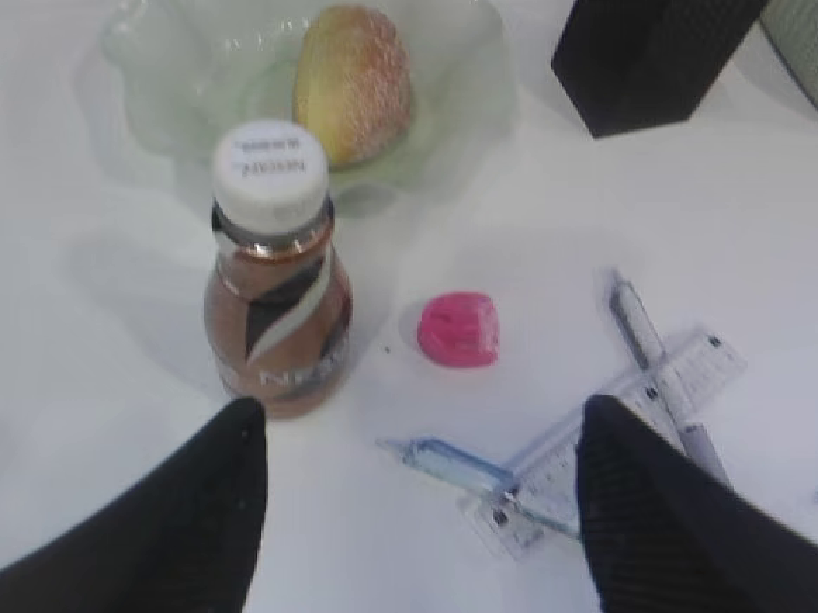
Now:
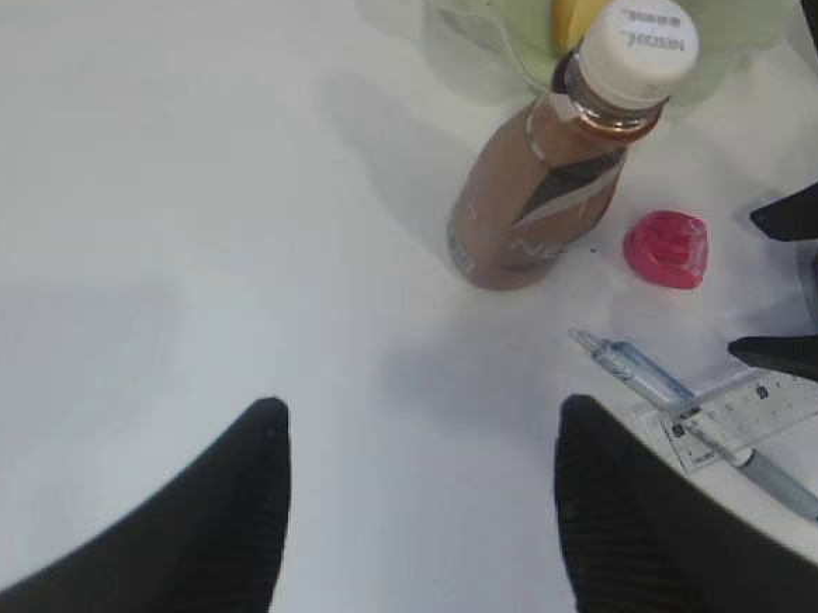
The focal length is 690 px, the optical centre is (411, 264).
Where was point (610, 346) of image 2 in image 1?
[417, 446]
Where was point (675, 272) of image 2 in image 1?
[469, 352]
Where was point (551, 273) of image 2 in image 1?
[348, 384]
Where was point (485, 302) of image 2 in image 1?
[282, 435]
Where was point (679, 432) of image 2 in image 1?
[502, 520]
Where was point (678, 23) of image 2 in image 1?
[296, 143]
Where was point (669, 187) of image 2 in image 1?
[455, 267]
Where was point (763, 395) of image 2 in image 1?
hidden
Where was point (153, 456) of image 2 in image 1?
out of view
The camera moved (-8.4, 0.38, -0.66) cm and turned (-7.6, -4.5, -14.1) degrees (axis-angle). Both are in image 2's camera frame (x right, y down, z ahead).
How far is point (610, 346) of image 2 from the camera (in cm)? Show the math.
Match in image 1: (417, 446)
Lens distortion: small
Corrected for the turn = (417, 446) rotated by (7.6, 4.5, 14.1) degrees = (438, 355)
Shift in x = 438 − 610 = -172 px
Pixels from centre = 438 − 411 = 27 px
Depth = (focal length × move right − pixels from centre × move ahead) ÷ shift = (690 × (-8.4) − 27 × (-0.66)) ÷ (-172) = (-5796 − (-17.82)) ÷ (-172) = -5778.18 ÷ (-172) = 33.6 cm
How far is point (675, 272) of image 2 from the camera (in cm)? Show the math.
Match in image 1: (469, 352)
Lens distortion: small
Corrected for the turn = (469, 352) rotated by (7.6, 4.5, 14.1) degrees = (511, 279)
Shift in x = 511 − 675 = -164 px
Pixels from centre = 511 − 411 = 100 px
Depth = (focal length × move right − pixels from centre × move ahead) ÷ shift = (690 × (-8.4) − 100 × (-0.66)) ÷ (-164) = (-5796 − (-66)) ÷ (-164) = -5730 ÷ (-164) = 34.9 cm
